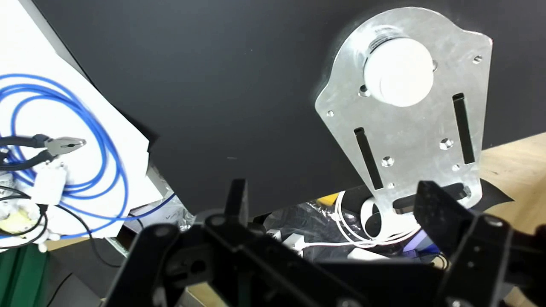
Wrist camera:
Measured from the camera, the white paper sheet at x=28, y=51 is 402 mm away.
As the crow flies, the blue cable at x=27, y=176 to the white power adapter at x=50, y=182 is 55 mm.
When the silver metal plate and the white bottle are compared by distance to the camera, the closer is the white bottle.
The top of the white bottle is 100 mm above the tabletop.
